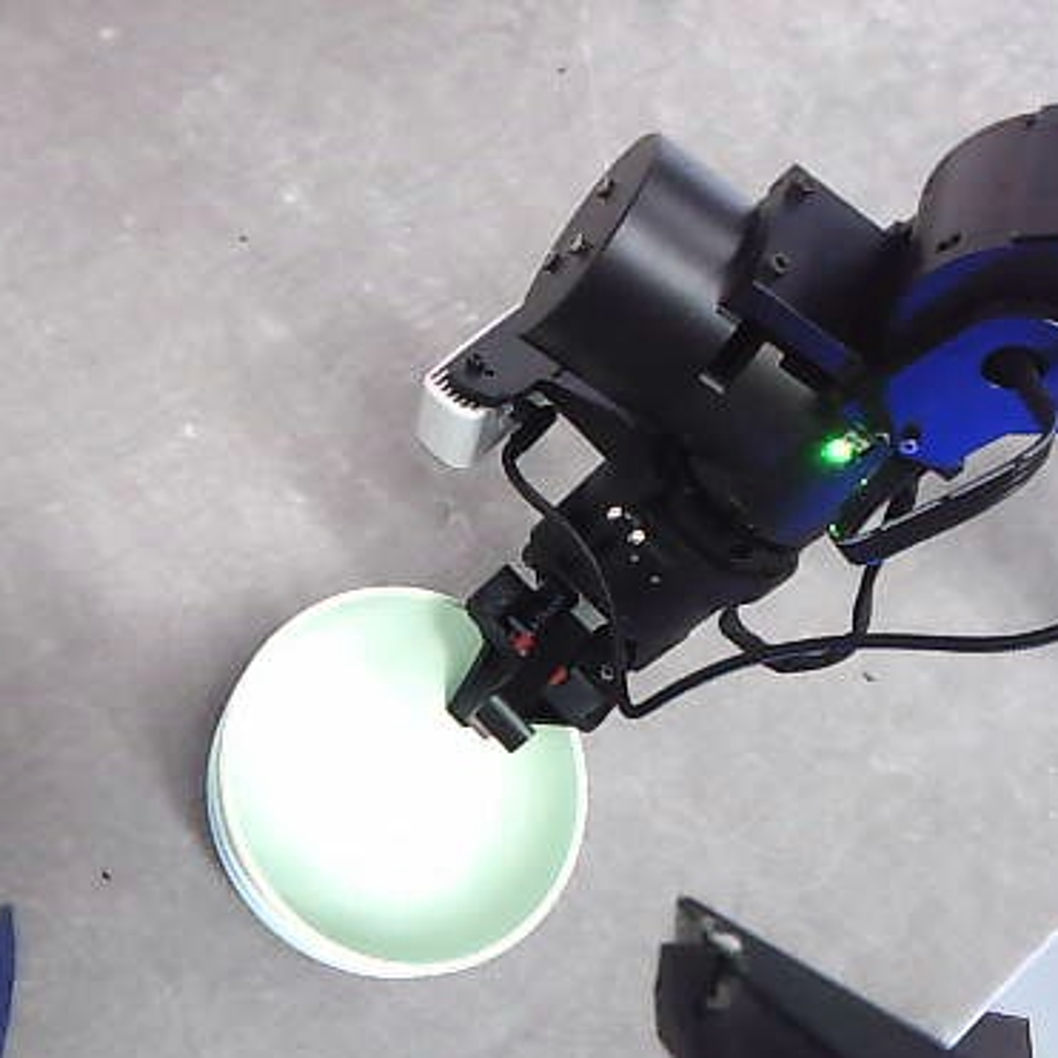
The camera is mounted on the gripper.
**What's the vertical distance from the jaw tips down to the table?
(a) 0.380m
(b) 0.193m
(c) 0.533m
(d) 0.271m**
(a)

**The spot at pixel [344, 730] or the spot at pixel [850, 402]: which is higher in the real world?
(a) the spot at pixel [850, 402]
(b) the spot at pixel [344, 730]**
(a)

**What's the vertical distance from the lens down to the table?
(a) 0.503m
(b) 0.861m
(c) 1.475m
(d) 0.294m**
(a)

